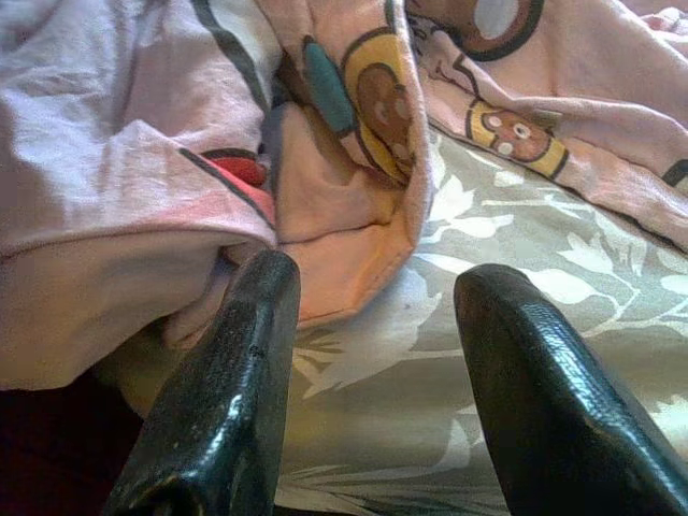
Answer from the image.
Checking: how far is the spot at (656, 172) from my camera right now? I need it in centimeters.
28.1 centimeters.
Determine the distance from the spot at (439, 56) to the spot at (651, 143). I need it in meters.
0.156 meters.
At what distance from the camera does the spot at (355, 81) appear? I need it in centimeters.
20.4 centimeters.
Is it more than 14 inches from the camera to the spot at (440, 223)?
No.
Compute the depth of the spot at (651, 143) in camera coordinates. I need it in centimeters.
28.1 centimeters.
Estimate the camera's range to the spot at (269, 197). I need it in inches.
7.8 inches.
